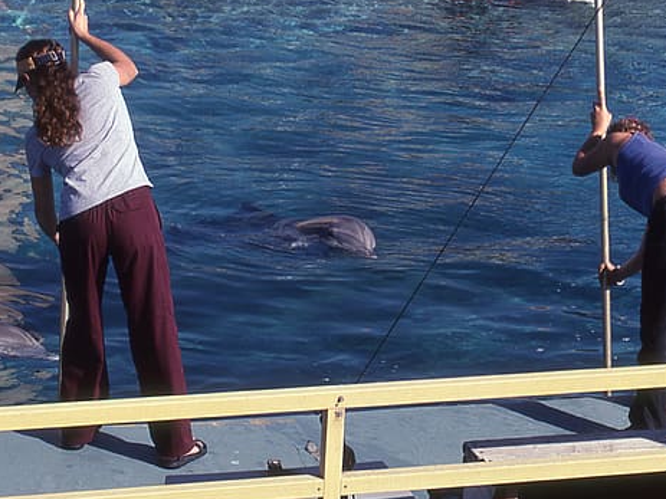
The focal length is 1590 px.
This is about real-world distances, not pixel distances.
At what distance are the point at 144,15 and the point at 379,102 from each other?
4402 mm

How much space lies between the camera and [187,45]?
18925mm

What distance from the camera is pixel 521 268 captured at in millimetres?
12604

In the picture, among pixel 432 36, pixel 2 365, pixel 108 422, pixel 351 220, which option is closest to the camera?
pixel 108 422

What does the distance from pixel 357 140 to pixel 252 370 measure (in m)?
5.47

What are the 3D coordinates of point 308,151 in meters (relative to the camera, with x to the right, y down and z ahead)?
(-0.24, -0.94, 15.37)

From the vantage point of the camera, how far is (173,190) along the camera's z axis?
1425cm

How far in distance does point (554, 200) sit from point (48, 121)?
27.8ft

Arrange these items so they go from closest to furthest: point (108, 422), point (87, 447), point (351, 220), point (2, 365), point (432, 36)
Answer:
point (108, 422), point (87, 447), point (2, 365), point (351, 220), point (432, 36)

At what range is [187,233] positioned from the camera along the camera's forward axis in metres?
13.2

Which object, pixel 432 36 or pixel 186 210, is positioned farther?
pixel 432 36

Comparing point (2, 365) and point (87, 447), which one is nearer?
point (87, 447)

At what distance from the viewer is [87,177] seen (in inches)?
258

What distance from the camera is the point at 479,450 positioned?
213 inches

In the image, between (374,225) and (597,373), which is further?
(374,225)

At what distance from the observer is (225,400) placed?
4.33 meters

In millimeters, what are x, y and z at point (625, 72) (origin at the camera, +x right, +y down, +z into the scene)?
(3384, -2051, 18376)

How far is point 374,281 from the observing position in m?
12.3

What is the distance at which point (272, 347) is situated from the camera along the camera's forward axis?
11.0m

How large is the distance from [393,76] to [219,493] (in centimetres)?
1363

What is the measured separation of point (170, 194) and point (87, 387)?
24.0 feet

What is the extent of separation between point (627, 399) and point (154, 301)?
8.81 feet

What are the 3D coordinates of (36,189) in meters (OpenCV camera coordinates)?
(-1.26, -0.26, 6.82)
